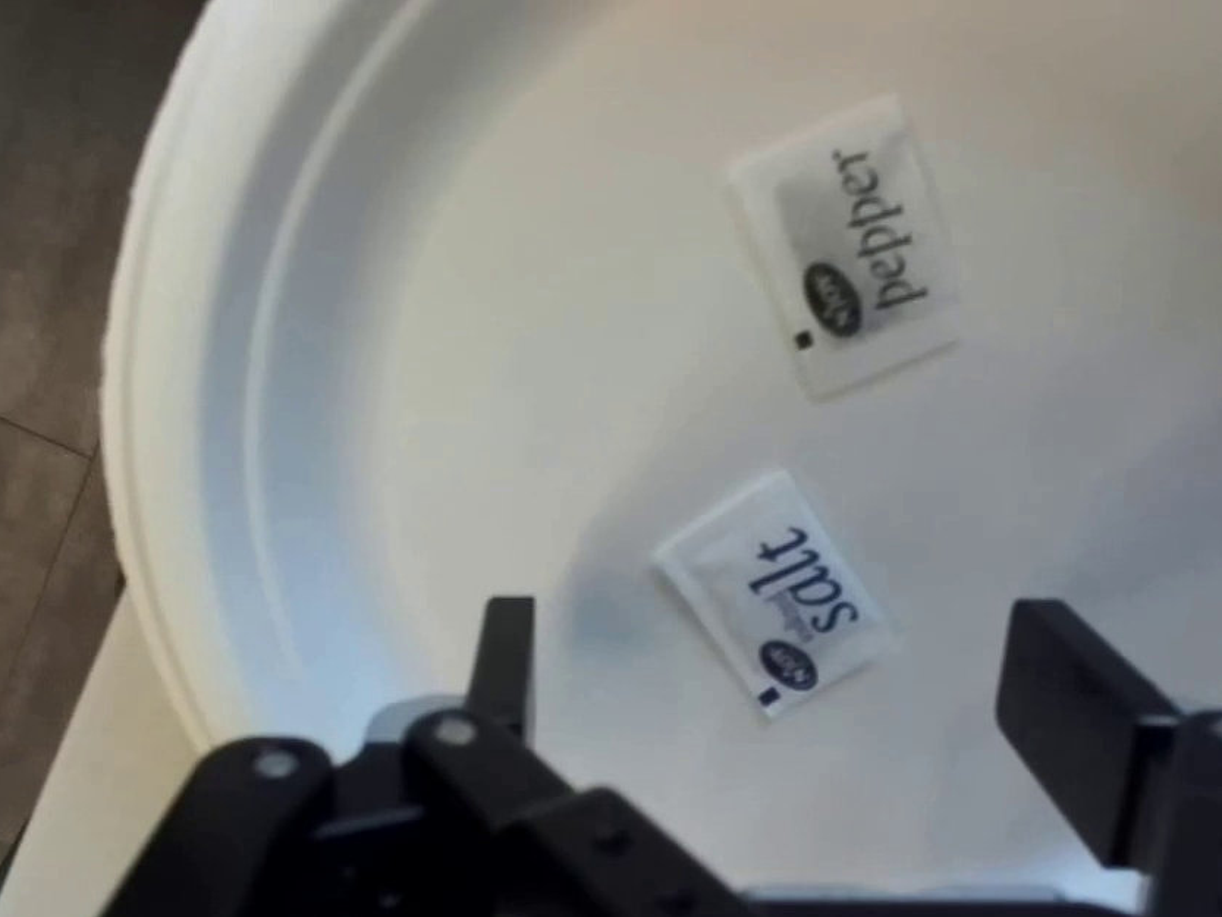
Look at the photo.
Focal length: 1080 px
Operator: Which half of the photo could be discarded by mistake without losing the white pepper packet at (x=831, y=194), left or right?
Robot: left
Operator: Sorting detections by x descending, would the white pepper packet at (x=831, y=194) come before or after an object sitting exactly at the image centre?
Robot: before
